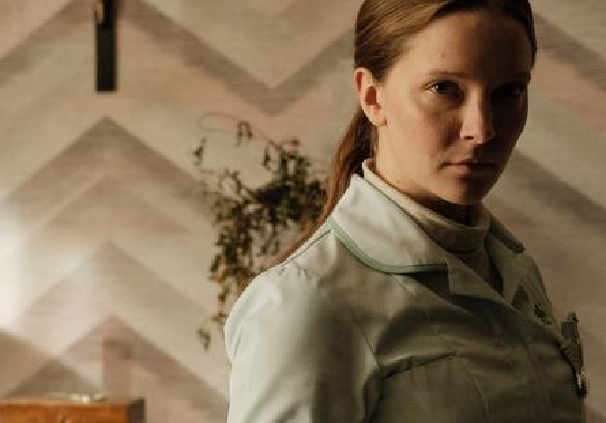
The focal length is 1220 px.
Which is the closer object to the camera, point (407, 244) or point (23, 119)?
point (407, 244)

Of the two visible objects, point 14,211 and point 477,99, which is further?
point 14,211

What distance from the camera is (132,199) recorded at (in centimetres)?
281

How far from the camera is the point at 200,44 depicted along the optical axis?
9.13ft

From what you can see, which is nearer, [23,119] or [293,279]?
[293,279]

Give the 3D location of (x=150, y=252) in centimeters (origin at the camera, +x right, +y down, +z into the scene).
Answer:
(-35, 9, 280)

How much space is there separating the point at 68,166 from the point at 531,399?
1725mm

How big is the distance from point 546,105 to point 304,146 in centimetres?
53

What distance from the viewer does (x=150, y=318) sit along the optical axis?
111 inches

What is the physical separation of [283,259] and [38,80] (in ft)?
5.43

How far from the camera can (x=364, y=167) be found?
1.45 metres

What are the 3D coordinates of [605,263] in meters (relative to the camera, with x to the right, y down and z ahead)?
(0.65, 0.11, 2.64)

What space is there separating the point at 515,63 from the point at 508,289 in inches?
11.0

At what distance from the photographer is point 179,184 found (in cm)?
279

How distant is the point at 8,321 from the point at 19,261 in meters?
0.15

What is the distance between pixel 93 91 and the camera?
111 inches

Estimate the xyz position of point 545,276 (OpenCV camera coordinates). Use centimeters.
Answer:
(52, 14, 265)

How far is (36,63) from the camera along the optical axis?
2852 millimetres

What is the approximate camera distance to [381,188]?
1.40 m

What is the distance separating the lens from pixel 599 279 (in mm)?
2639

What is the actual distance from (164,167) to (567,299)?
95 cm
